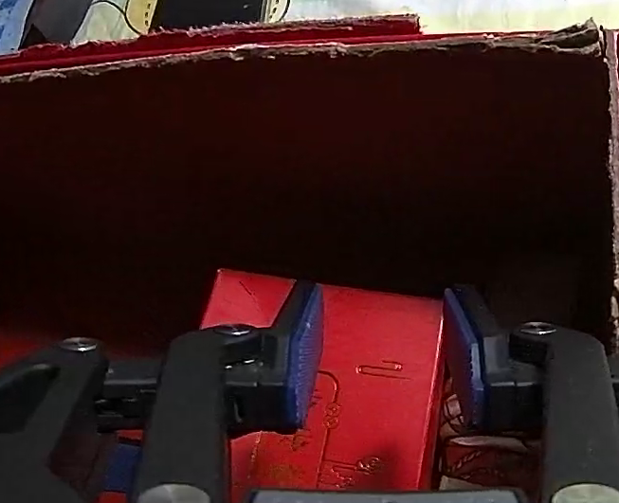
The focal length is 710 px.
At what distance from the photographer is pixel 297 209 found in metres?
0.230

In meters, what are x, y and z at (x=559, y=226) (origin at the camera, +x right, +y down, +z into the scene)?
(0.076, -0.006, 0.208)

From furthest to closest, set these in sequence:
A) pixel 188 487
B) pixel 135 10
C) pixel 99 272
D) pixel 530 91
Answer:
pixel 135 10
pixel 99 272
pixel 530 91
pixel 188 487

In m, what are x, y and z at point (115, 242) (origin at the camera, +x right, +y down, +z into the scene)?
(-0.080, -0.002, 0.288)

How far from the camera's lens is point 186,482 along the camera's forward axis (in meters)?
0.065

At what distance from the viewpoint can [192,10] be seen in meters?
0.356

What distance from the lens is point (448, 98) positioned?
0.540ft

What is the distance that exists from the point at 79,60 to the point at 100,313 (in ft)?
0.413

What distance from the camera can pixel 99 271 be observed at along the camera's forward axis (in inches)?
11.78

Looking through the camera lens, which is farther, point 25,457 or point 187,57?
point 187,57

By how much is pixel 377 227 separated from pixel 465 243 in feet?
0.096

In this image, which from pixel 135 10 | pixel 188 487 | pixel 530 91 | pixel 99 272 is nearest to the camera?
pixel 188 487

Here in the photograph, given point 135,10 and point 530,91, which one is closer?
point 530,91

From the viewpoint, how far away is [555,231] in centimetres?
21.0

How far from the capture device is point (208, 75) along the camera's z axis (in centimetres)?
17.7

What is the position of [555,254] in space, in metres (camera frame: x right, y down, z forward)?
(0.079, 0.002, 0.223)

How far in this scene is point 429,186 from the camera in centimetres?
20.2

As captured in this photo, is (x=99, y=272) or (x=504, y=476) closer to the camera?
(x=504, y=476)

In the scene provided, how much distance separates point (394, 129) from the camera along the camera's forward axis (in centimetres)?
18.1

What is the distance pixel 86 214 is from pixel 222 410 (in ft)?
0.682

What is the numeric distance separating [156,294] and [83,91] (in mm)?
109

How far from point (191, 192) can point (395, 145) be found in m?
0.079

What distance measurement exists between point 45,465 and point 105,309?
0.231 meters
